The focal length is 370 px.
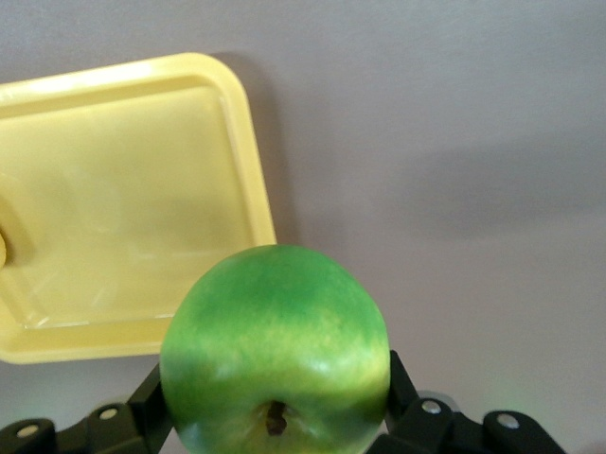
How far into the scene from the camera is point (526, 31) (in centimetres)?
25.5

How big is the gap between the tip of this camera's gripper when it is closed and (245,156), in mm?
159

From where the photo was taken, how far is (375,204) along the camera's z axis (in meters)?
0.317

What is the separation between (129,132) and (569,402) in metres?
0.538

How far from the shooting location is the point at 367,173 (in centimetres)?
30.5

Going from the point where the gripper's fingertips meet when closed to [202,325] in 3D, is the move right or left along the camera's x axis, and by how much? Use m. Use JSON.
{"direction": "left", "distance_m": 0.020}

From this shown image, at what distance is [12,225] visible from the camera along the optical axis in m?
0.337

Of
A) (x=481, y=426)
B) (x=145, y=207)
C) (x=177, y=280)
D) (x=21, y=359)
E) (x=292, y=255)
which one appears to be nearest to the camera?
(x=481, y=426)

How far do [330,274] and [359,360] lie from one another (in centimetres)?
2.9

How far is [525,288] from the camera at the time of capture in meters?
0.349

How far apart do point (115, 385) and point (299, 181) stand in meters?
0.344

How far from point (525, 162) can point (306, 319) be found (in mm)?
272

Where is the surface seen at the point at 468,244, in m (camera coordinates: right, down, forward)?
(0.148, 0.015, 0.331)

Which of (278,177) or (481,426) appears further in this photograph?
(278,177)

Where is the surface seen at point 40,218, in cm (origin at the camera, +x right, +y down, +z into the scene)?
(-24.3, -0.9, 33.3)

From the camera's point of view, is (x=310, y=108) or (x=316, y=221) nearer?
(x=310, y=108)

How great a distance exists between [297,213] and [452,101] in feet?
0.498

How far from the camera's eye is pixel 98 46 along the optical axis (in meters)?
0.270

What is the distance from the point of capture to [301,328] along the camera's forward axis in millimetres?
106

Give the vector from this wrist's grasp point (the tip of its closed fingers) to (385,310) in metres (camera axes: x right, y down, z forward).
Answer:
(0.092, 0.023, 0.204)

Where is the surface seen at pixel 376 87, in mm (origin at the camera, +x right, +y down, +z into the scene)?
(54, -106, 275)

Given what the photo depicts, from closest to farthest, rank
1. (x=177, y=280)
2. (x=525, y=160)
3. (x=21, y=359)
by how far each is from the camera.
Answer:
(x=525, y=160) < (x=177, y=280) < (x=21, y=359)

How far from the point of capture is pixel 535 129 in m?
0.284

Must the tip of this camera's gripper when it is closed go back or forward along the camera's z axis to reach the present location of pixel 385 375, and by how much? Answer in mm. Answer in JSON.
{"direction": "back", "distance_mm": 44}

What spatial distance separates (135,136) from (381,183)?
0.670 ft

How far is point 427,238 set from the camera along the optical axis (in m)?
0.330

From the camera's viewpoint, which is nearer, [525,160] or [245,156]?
[245,156]
